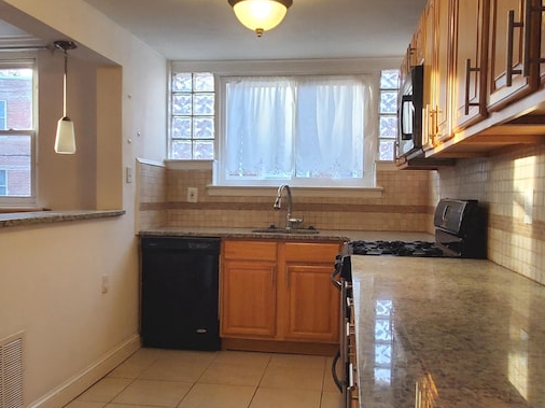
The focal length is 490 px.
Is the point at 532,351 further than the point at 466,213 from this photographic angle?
No

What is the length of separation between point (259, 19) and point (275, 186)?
1829 millimetres

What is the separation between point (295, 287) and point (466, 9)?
2.32 m

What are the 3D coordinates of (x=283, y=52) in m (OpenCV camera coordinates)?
(0.09, -1.17, 3.83)

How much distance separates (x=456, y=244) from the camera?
2.46 metres

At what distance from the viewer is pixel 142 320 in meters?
3.66

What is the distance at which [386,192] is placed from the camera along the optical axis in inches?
157

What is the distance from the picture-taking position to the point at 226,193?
4.12m

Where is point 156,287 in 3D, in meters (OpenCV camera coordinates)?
(-0.86, 0.62, 3.63)

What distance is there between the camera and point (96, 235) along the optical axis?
119 inches

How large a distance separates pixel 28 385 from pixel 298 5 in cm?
247

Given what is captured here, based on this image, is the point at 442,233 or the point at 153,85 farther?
the point at 153,85

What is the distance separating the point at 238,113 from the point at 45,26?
1864 millimetres

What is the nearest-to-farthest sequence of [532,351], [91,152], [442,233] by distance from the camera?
1. [532,351]
2. [442,233]
3. [91,152]

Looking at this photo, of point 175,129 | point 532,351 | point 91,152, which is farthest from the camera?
point 175,129

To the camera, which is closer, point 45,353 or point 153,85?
point 45,353

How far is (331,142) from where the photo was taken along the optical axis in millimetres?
4041

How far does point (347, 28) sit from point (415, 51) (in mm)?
728

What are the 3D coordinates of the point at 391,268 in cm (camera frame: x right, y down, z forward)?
(50, 27, 207)

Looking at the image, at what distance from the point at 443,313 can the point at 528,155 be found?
91 centimetres

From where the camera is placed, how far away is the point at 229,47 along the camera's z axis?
3747 mm

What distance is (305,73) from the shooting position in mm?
4034

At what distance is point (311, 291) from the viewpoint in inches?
138
